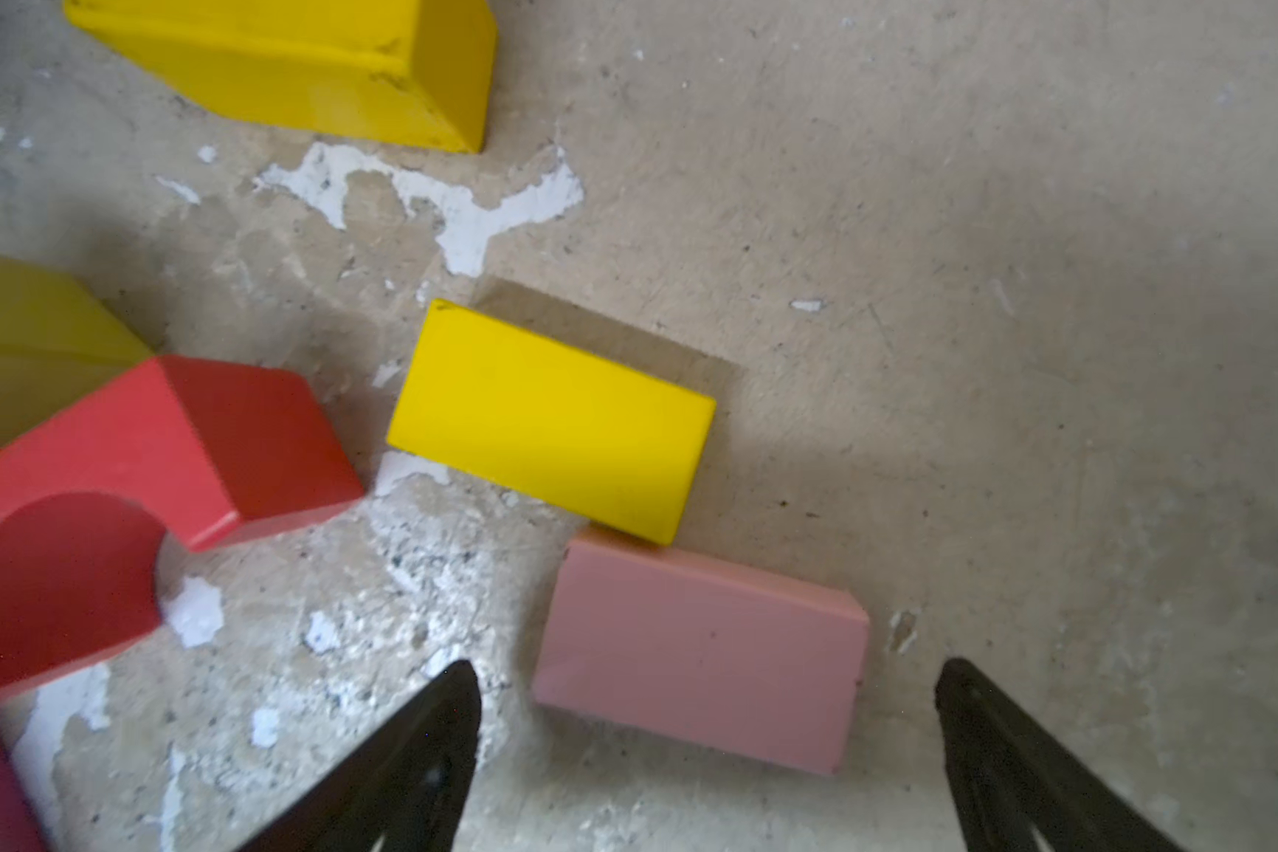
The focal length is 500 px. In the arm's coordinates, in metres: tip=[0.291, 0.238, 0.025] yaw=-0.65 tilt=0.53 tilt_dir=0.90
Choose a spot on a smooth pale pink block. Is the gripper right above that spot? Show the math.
Smooth pale pink block: pixel (691, 647)
Going straight down, the gripper lands at: (701, 692)
Gap right in the image ≈ -0.002 m
Gap up in the image ≈ 0.007 m
Image right, in the arm's axes = (cos(yaw), sin(yaw)) = (cos(-0.65), sin(-0.65)) = (0.796, -0.605)
Image up, in the arm's axes = (-sin(yaw), cos(yaw)) = (0.605, 0.796)
Move = gap right * image right + gap up * image up = -0.002 * (0.796, -0.605) + 0.007 * (0.605, 0.796) = (0.003, 0.007) m
Target = tip + move = (0.291, 0.238) + (0.003, 0.007) = (0.294, 0.245) m
Length of the move = sqrt(0.003^2 + 0.007^2) = 0.008 m
Lined up (within 0.02 m)? 0.008 < 0.02, so yes
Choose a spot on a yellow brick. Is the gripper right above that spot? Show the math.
Yellow brick: pixel (539, 416)
Going straight down, the gripper lands at: (701, 692)
Gap right in the image ≈ -0.031 m
Gap up in the image ≈ 0.048 m
Image right, in the arm's axes = (cos(yaw), sin(yaw)) = (cos(-0.65), sin(-0.65)) = (0.796, -0.605)
Image up, in the arm's axes = (-sin(yaw), cos(yaw)) = (0.605, 0.796)
Move = gap right * image right + gap up * image up = -0.031 * (0.796, -0.605) + 0.048 * (0.605, 0.796) = (0.004, 0.057) m
Target = tip + move = (0.291, 0.238) + (0.004, 0.057) = (0.295, 0.295) m
Length of the move = sqrt(0.004^2 + 0.057^2) = 0.057 m
Lined up (within 0.02 m)? 0.057 >= 0.02, so no
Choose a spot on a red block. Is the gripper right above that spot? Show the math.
Red block: pixel (199, 450)
Going straight down, the gripper lands at: (701, 692)
Gap right in the image ≈ -0.080 m
Gap up in the image ≈ 0.044 m
Image right, in the arm's axes = (cos(yaw), sin(yaw)) = (cos(-0.65), sin(-0.65)) = (0.796, -0.605)
Image up, in the arm's axes = (-sin(yaw), cos(yaw)) = (0.605, 0.796)
Move = gap right * image right + gap up * image up = -0.080 * (0.796, -0.605) + 0.044 * (0.605, 0.796) = (-0.037, 0.083) m
Target = tip + move = (0.291, 0.238) + (-0.037, 0.083) = (0.254, 0.321) m
Length of the move = sqrt((-0.037)^2 + 0.083^2) = 0.091 m
Lined up (within 0.02 m)? 0.091 >= 0.02, so no
